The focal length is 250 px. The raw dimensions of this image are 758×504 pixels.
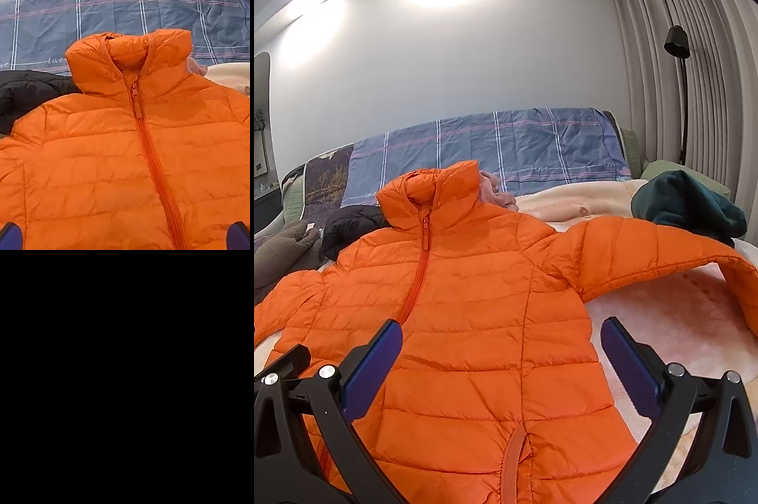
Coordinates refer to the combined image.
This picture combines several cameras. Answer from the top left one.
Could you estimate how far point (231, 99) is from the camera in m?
0.440

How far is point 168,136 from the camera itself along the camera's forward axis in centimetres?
37.9

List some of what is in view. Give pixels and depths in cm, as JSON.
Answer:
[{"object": "bright orange quilted puffer jacket", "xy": [123, 187], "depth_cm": 28.1}, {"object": "blue plaid sheet", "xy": [114, 21], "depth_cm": 111.4}, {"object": "black puffy garment", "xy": [16, 98], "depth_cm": 41.6}]

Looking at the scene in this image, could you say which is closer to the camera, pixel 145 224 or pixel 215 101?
pixel 145 224

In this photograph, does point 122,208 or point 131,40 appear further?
point 131,40

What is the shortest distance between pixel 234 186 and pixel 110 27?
1.012 meters

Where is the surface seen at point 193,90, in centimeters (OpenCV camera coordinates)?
(12.6, -6.6, 44.9)

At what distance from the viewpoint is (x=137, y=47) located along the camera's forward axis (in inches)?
17.15

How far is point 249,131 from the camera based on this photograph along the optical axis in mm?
362

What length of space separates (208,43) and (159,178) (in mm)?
1024

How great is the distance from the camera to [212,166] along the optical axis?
306mm

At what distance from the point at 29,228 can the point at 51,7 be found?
1.127m

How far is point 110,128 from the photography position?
39.5 centimetres

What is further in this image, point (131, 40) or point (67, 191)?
point (131, 40)

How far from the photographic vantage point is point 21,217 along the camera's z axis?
239mm

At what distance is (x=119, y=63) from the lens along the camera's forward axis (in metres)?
0.443

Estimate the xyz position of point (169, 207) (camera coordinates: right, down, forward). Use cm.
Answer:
(4.7, 8.6, 24.8)

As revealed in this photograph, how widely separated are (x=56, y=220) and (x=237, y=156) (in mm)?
245
